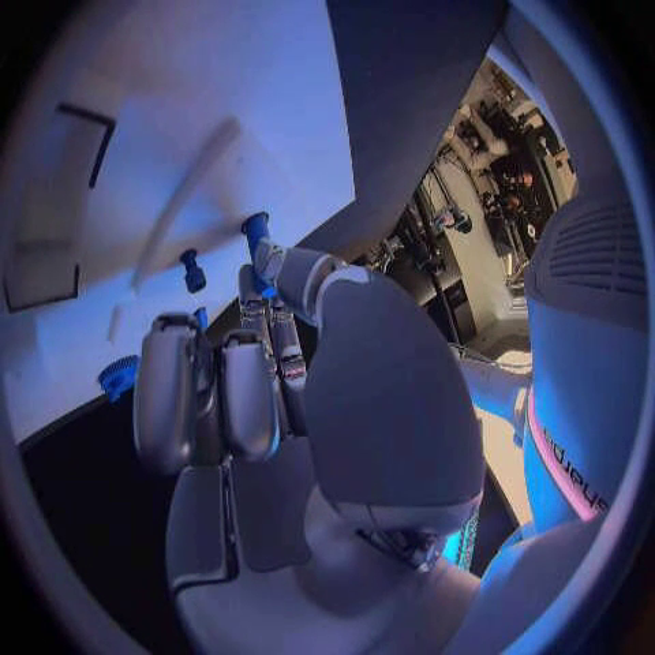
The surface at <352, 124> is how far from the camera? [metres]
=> 0.092
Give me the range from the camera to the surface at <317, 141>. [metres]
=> 0.091
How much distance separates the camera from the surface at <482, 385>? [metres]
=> 0.321
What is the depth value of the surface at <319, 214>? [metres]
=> 0.185
